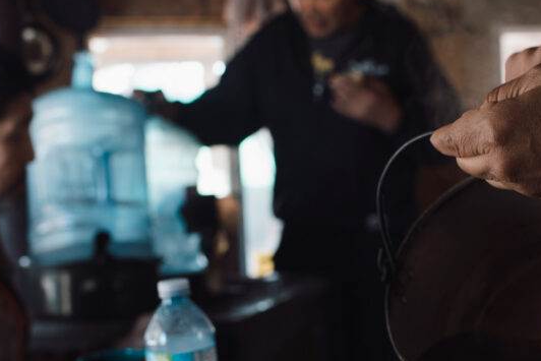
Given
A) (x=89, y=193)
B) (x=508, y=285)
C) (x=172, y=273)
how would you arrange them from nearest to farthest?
(x=508, y=285)
(x=172, y=273)
(x=89, y=193)

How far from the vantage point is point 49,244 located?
3.55m

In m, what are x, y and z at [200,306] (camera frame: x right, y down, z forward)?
(-0.19, 0.35, 2.23)

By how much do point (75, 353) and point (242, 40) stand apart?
3070mm

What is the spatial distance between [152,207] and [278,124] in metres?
1.02

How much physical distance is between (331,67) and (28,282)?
123cm

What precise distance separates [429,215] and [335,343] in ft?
6.47

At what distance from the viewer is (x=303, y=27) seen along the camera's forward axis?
9.75 ft

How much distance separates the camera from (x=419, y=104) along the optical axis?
8.90ft

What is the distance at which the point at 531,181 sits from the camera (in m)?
0.77

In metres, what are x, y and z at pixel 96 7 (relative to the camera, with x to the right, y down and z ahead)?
(-1.08, -1.06, 5.17)

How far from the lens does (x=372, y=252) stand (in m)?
2.78

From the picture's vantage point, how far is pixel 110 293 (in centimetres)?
223

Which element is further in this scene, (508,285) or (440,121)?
(440,121)

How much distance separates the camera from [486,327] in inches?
39.8

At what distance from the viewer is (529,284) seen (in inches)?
40.7

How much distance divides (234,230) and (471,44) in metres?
2.22

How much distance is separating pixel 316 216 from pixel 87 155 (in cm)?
119

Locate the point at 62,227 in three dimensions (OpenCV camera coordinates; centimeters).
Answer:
(-89, 20, 353)

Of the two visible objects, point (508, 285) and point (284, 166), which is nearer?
point (508, 285)

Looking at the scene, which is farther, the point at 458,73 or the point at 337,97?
the point at 458,73

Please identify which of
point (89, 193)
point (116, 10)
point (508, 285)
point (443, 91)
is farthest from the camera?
point (116, 10)

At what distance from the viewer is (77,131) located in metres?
3.61
